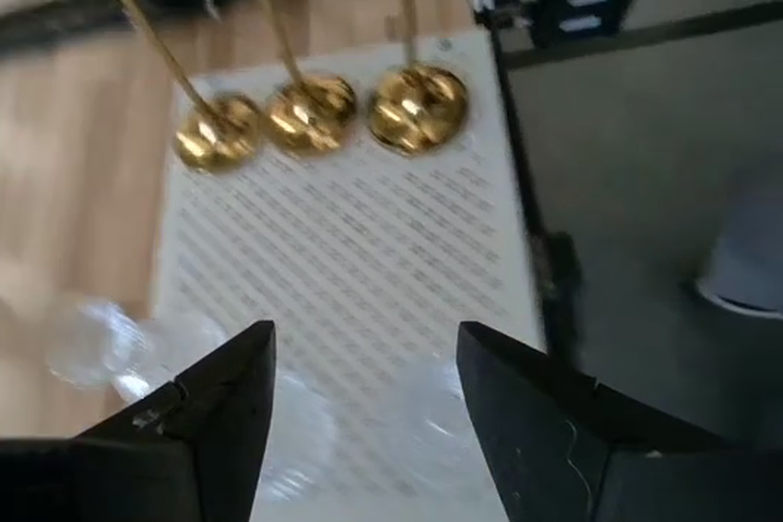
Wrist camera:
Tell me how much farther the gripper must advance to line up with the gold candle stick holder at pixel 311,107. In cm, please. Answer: 23.6 cm
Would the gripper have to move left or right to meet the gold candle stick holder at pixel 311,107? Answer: left
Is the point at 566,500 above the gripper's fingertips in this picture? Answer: no
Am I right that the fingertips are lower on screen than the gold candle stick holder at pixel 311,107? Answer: yes
